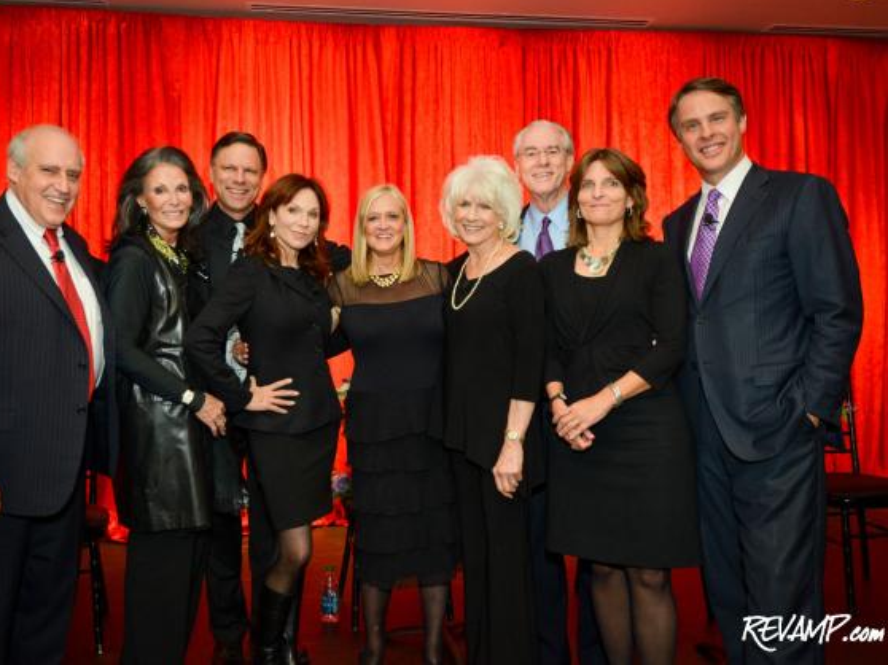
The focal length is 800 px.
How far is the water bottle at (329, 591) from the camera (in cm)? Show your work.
Edge pixels: (331, 565), (329, 624)
Physical size ≈ 27.8 cm
Size in pixels = √((331 − 329)² + (624 − 565)²) = 59 px
Distance = focal length × physical size / size in pixels = 800 × 27.8 / 59 = 376.9 cm
